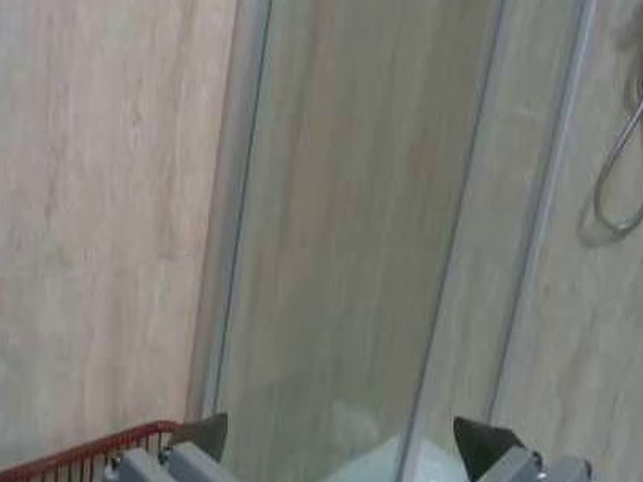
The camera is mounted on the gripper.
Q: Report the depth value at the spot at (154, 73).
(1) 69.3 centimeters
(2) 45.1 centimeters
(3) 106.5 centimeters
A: 1
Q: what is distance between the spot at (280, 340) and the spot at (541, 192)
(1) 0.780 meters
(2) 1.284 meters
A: 1
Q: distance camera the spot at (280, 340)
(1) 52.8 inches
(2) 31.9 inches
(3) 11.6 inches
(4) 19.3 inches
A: 2
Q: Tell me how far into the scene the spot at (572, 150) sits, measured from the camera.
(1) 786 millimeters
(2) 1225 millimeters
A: 2
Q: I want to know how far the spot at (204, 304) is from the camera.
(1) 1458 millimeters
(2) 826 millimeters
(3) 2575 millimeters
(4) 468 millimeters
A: 2
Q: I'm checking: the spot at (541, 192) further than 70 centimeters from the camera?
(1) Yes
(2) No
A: 1
